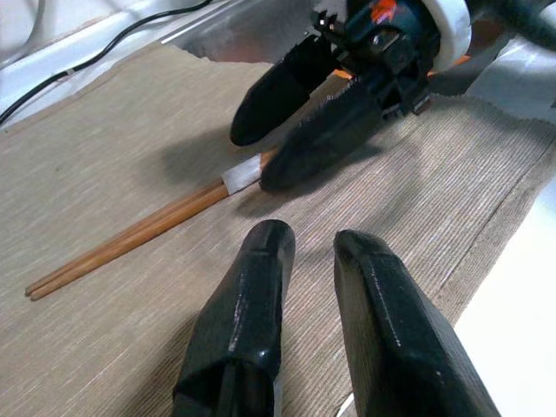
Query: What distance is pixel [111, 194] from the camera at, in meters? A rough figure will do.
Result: Pixel [111, 194] sits about 0.22 meters away.
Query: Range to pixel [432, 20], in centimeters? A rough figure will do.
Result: The camera is 16 centimeters from pixel [432, 20].
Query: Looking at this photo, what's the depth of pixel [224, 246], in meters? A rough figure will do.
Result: Roughly 0.17 meters.
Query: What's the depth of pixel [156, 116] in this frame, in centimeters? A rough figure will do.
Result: It's 28 centimeters away.
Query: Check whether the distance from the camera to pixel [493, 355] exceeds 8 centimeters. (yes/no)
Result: Yes
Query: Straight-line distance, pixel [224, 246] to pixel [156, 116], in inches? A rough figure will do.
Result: ~6 inches
